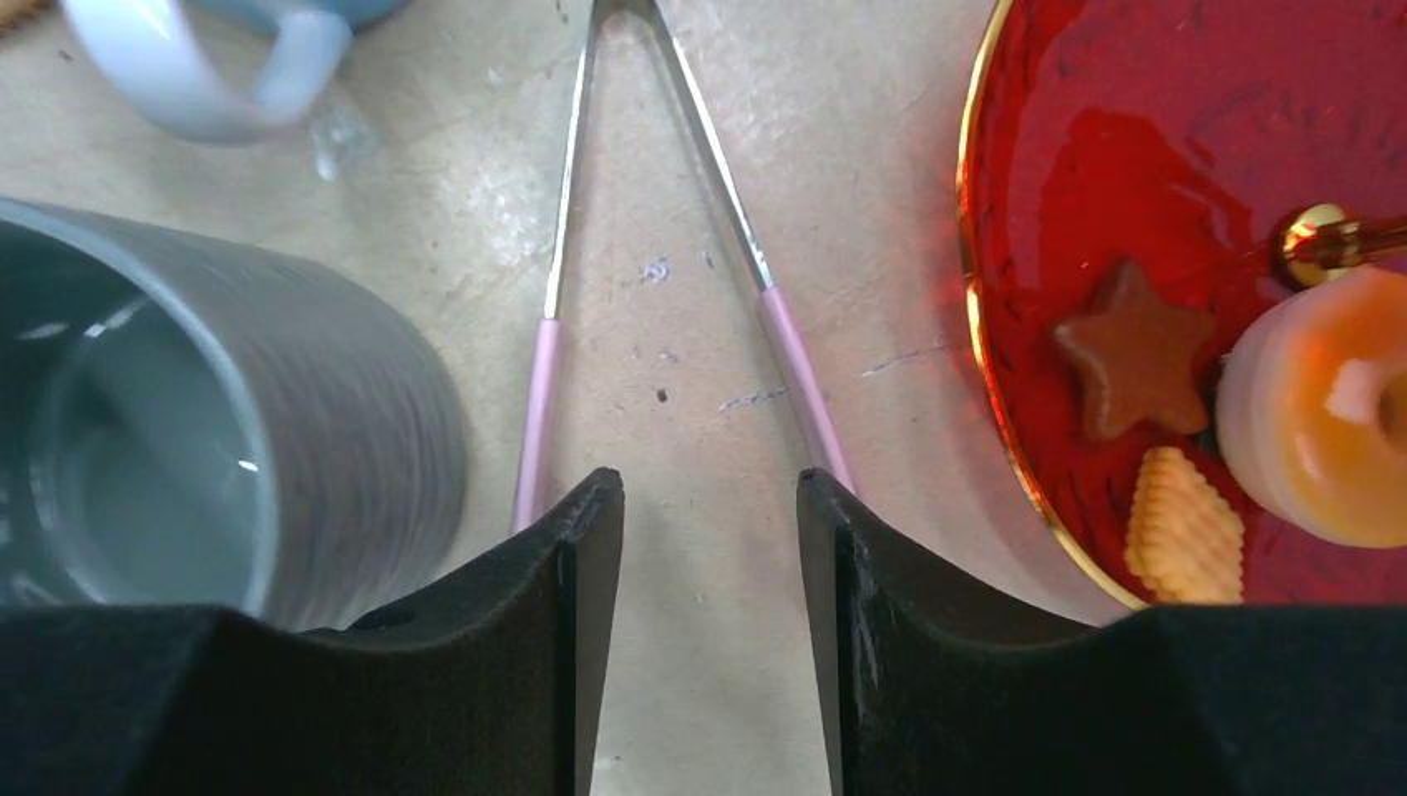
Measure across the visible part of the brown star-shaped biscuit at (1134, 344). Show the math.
Physical span ≈ 4.2 cm
Opposite edges: (1127, 261), (1142, 421)
Span in pixels = sqrt((1142 - 1127)^2 + (421 - 261)^2) = 161 px
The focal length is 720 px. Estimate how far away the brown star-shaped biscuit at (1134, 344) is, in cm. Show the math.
Depth = focal length * physical span / span in pixels = 720 * 4.2 / 161 = 18.8 cm
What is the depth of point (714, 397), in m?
0.190
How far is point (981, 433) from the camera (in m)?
0.197
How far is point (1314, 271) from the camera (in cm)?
19.6
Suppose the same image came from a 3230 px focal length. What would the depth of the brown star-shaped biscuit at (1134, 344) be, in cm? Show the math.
Depth = focal length * physical span / span in pixels = 3230 * 4.2 / 161 = 84.3 cm
